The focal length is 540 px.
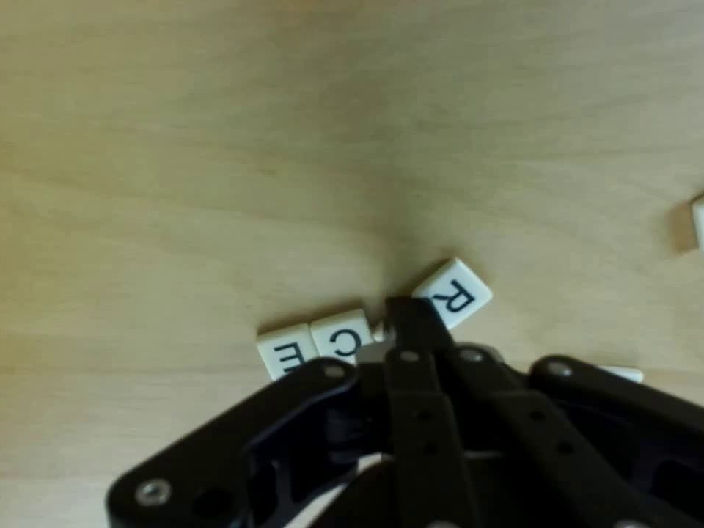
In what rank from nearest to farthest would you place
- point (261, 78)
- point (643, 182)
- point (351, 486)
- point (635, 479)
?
point (351, 486) → point (635, 479) → point (261, 78) → point (643, 182)

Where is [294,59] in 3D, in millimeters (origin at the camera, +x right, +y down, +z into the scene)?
(-15, -51, 135)

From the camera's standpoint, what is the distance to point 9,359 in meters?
0.171

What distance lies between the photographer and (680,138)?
0.516 ft

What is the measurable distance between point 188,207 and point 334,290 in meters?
0.052

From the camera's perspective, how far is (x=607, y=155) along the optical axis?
0.157 meters

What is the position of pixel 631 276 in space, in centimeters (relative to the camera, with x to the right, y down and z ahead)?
(8.9, 0.4, 18.0)

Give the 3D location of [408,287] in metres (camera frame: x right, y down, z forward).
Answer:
(0.018, 0.007, 0.173)

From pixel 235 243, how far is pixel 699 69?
0.134 meters

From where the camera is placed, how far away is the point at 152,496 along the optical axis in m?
0.082

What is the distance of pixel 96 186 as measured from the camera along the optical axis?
145 millimetres

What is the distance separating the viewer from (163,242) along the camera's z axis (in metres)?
0.156

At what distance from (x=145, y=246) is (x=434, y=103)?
0.091 m

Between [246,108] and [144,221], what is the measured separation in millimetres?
45

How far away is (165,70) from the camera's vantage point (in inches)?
5.21

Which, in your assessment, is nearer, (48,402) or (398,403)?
(398,403)

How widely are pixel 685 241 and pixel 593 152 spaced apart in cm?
4.7

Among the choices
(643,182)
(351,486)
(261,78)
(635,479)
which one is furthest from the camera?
(643,182)

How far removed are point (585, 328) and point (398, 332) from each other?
0.080 meters

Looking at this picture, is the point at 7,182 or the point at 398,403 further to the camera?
the point at 7,182

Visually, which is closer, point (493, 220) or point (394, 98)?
point (394, 98)

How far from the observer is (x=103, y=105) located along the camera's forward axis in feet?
0.442

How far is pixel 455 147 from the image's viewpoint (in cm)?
15.1
